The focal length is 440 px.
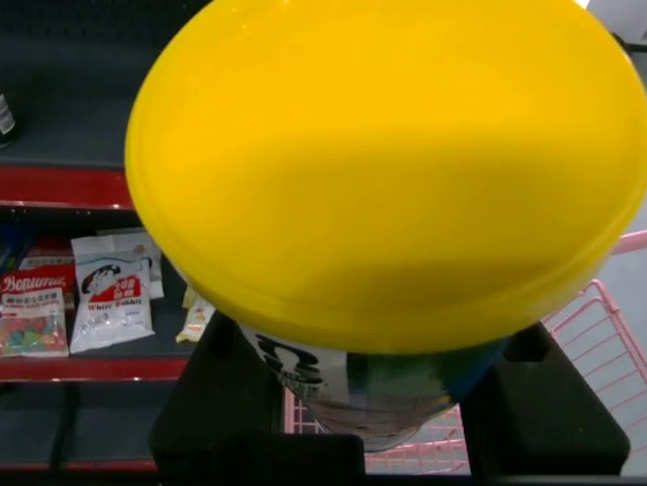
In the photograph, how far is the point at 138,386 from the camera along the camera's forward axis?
3.462 feet

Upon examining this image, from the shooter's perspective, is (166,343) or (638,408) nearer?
(166,343)

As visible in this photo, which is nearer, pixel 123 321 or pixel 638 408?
pixel 123 321

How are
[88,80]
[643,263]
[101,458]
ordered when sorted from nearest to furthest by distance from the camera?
[88,80] → [101,458] → [643,263]

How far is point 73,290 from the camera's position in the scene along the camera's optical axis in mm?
764

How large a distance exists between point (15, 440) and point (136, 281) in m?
0.549

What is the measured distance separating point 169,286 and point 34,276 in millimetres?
222

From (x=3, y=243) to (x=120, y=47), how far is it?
44.3cm

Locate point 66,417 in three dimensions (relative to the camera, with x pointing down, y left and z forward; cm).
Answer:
(39.4, 57.9, 100.3)

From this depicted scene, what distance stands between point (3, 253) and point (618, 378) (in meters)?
1.558

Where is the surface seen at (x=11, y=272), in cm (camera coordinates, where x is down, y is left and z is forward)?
(5.1, 54.4, 77.7)

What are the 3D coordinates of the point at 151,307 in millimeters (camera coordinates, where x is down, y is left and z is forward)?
(113, 301, 781)

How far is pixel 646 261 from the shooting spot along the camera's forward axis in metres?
1.600

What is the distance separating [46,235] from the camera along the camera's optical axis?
864mm

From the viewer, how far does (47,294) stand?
0.745m

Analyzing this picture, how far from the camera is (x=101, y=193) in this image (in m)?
0.436

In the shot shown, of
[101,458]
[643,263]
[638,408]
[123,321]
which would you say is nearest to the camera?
[123,321]

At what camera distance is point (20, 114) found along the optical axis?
48.7cm

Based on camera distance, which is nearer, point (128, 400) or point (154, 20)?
point (154, 20)

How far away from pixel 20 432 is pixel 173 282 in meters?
0.556

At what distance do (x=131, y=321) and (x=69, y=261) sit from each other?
171 mm

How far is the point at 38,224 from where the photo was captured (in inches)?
34.16

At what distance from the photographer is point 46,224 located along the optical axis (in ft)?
2.854
